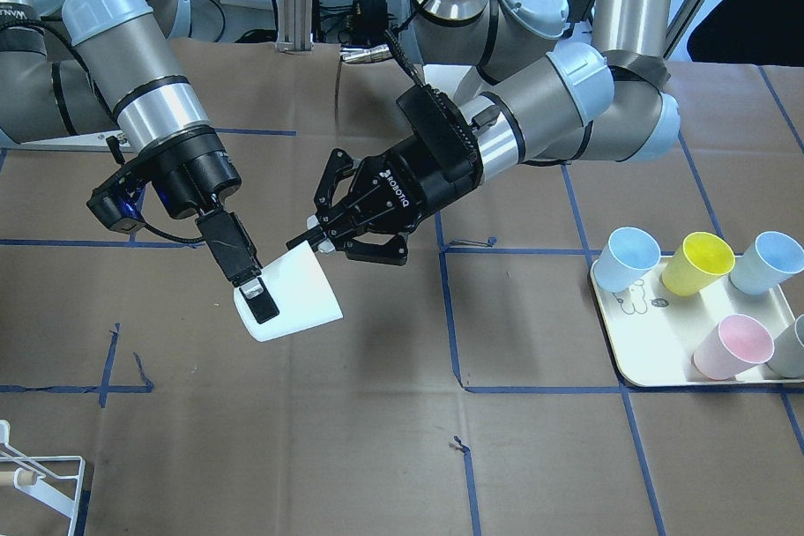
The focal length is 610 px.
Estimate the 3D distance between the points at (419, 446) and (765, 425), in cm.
49.4
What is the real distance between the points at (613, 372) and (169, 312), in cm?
65.2
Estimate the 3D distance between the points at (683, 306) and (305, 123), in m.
0.693
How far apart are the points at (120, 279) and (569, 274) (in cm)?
69.9
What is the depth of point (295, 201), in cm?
101.8
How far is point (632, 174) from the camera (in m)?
1.088
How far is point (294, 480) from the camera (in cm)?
79.3
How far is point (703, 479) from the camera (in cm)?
81.9
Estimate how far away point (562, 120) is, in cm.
56.0
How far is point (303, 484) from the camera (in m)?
0.791
